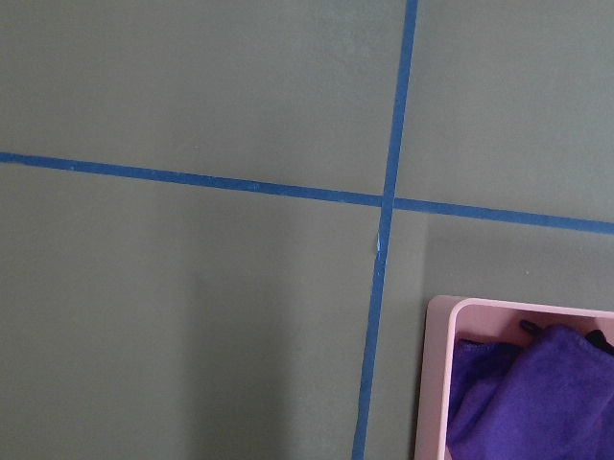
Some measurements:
Depth reading at the spot at pixel x=541, y=37 in centimeters? No need to be exact. Just the number.
39
depth from camera for the spot at pixel x=41, y=413
(in centimeters) No need to be exact. Just the number.
40
Less than 70 centimetres from the camera: is that where the spot at pixel x=83, y=363 is?
yes
I need to know: is the spot at pixel x=418, y=287 over 70 centimetres from the camera?
no
Depth estimate for the spot at pixel x=174, y=407, please. (in centimeters) No need to be exact. Just the number.
40
camera to the spot at pixel x=131, y=34 distance pls
(in centimeters) No need to be exact. Just the number.
41
